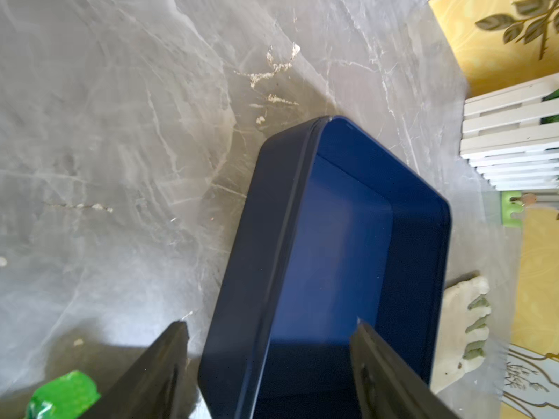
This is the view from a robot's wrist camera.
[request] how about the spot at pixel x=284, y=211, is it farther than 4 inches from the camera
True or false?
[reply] true
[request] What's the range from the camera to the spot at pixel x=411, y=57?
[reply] approximately 11.8 inches
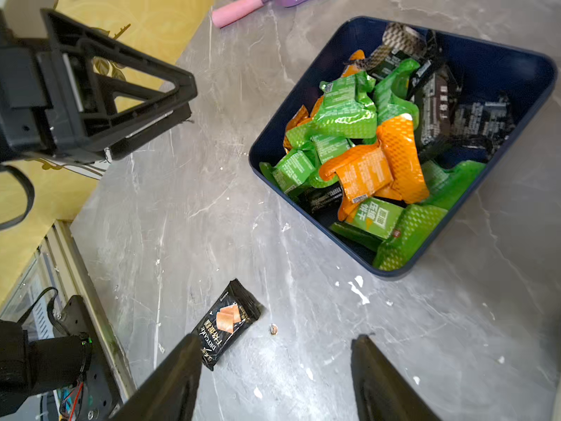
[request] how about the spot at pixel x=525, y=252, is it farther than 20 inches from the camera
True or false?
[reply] false
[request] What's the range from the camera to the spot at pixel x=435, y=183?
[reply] approximately 8.4 inches
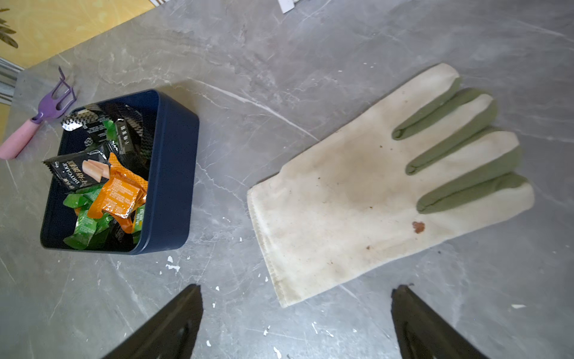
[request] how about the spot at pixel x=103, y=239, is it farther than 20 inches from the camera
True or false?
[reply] false
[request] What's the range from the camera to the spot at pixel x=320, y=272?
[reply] approximately 8.1 inches
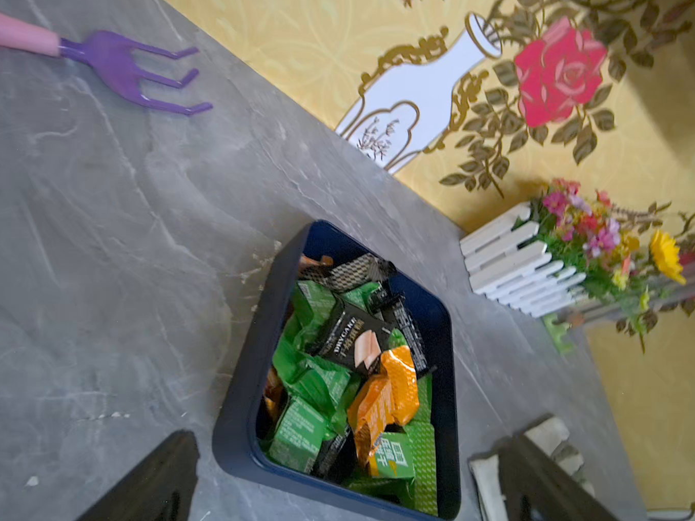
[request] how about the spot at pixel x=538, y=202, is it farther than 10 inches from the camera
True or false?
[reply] true
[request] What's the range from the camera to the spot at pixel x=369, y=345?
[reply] approximately 11.0 inches
